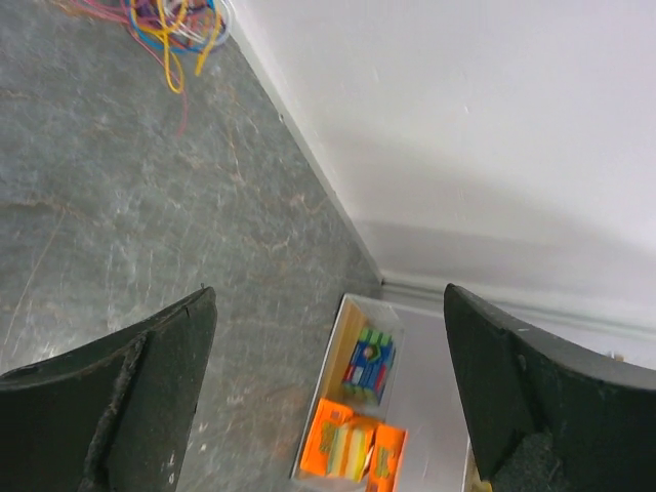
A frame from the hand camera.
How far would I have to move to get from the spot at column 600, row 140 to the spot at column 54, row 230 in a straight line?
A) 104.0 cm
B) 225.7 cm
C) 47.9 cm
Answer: C
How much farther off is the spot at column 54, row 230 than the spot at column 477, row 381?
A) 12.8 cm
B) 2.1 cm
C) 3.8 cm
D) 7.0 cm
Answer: A
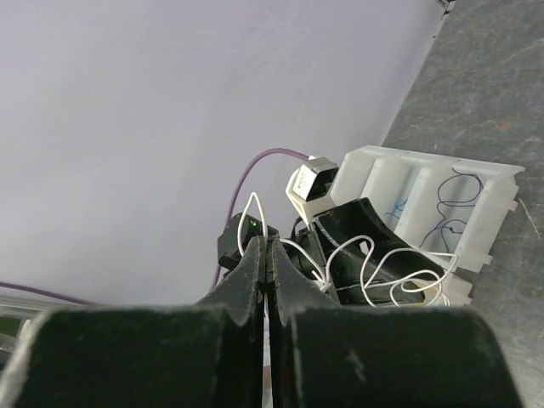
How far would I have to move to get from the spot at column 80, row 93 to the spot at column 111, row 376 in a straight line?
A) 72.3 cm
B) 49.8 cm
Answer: A
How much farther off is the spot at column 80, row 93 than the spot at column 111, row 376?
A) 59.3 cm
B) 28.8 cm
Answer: A
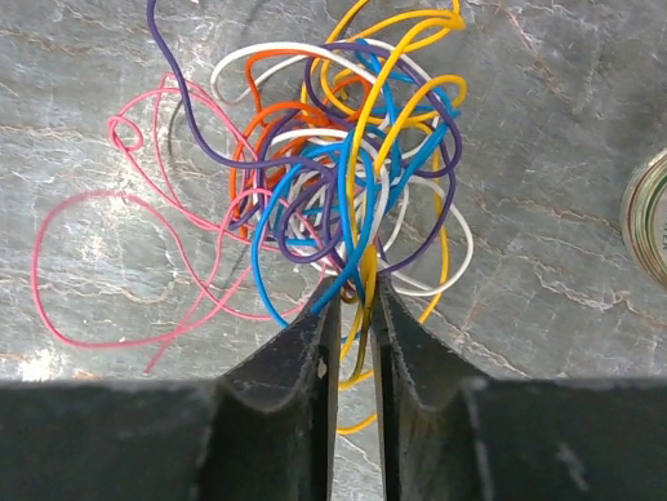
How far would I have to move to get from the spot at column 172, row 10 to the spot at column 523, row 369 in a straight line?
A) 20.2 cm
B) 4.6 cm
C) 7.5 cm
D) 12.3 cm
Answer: A
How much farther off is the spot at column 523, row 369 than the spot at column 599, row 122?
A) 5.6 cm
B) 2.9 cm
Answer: B
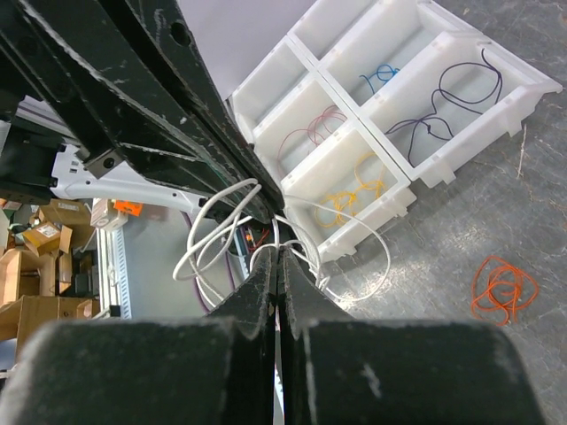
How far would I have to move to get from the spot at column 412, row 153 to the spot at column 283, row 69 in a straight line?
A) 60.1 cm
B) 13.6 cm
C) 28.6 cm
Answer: C
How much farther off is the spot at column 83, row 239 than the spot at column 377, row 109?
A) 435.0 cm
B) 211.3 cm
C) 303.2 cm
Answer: B
